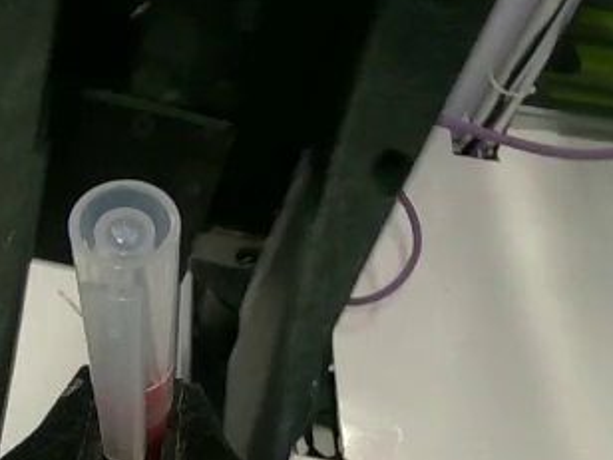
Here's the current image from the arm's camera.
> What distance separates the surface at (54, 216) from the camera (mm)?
182 millimetres.
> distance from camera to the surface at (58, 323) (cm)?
58.0 centimetres.
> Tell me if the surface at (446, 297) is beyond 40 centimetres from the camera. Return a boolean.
True
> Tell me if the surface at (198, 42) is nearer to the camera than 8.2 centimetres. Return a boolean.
False
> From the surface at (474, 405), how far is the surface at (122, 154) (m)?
0.513 metres.
